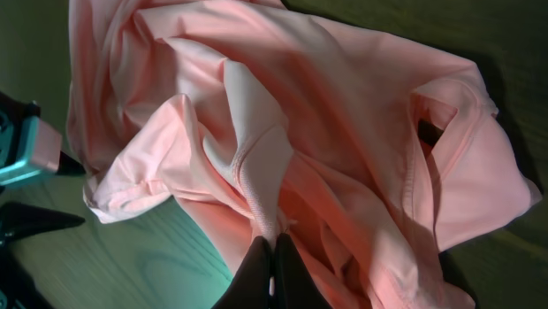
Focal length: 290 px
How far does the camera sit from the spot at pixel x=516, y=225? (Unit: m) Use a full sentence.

The spot at pixel x=516, y=225 sits 0.213 m from the camera.

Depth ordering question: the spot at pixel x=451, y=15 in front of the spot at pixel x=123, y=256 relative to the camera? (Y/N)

Y

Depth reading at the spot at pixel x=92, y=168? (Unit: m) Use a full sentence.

The depth at the spot at pixel x=92, y=168 is 0.309 m.

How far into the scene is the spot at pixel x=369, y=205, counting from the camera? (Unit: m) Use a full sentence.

The range from the camera to the spot at pixel x=369, y=205 is 0.229 m.

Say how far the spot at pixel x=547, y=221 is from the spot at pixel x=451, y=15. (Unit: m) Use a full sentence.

The straight-line distance between the spot at pixel x=547, y=221 and the spot at pixel x=451, y=15 is 0.168 m.

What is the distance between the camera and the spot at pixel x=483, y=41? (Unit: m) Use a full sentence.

The spot at pixel x=483, y=41 is at a depth of 0.213 m.

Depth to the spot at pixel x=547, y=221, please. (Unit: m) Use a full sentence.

In camera coordinates, the spot at pixel x=547, y=221 has a depth of 0.207 m.

